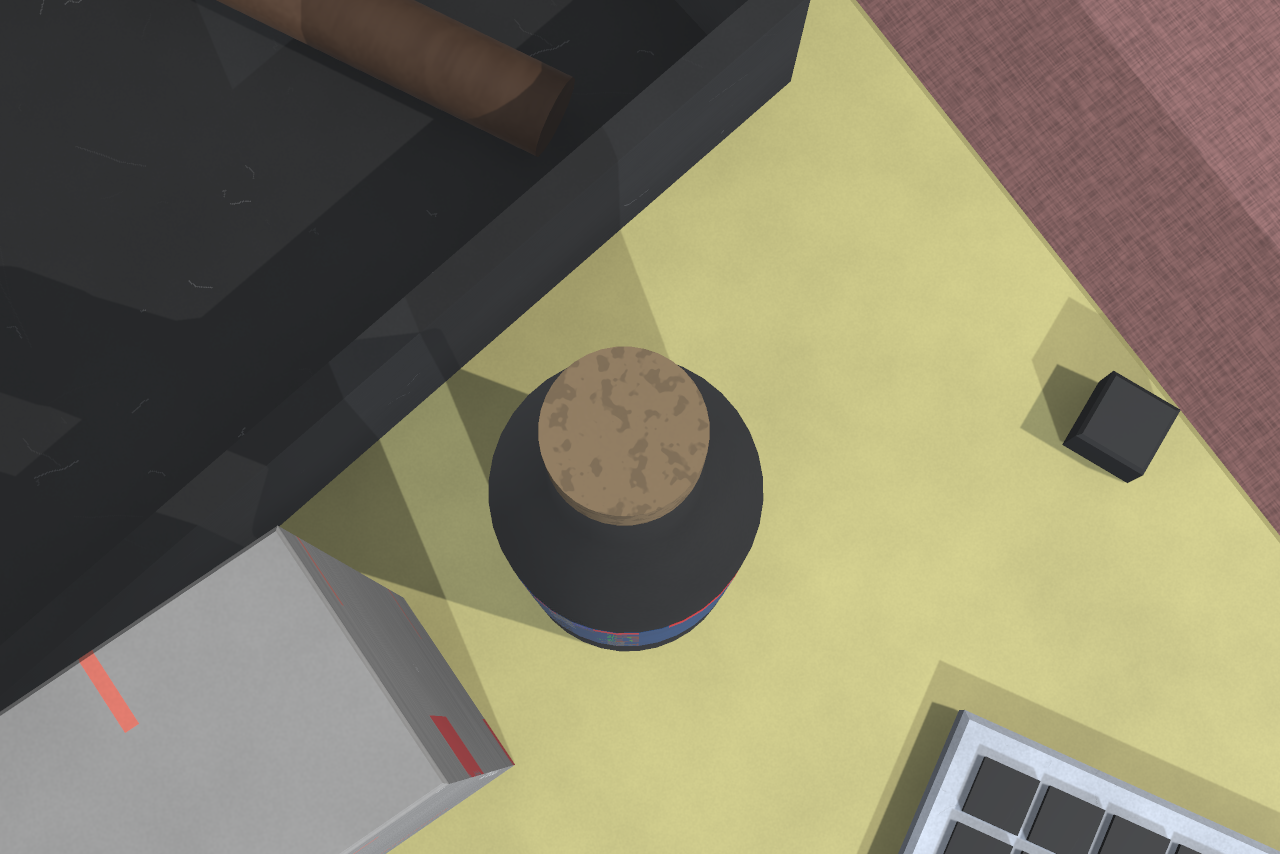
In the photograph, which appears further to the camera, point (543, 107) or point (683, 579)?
point (543, 107)

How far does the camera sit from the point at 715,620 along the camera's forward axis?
1.961 ft

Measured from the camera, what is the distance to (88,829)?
1.239 feet

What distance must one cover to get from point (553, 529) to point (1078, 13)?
4.042 ft

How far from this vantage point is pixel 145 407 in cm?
60.3

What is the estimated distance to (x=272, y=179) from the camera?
0.61m

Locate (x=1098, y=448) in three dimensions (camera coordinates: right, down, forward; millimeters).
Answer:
(126, 6, 584)

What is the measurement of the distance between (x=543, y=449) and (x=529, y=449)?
67 millimetres

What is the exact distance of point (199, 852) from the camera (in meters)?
0.38

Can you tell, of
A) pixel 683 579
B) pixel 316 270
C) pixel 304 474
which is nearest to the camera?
pixel 683 579

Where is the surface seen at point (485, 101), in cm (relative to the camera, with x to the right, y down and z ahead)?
(-4.3, -9.0, 59.1)

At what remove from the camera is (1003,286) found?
0.61m

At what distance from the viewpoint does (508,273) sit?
0.55 metres

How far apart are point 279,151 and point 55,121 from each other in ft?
0.21

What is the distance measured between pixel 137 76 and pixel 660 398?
0.989ft

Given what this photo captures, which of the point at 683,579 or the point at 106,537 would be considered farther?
the point at 106,537

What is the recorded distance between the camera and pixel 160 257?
23.97 inches
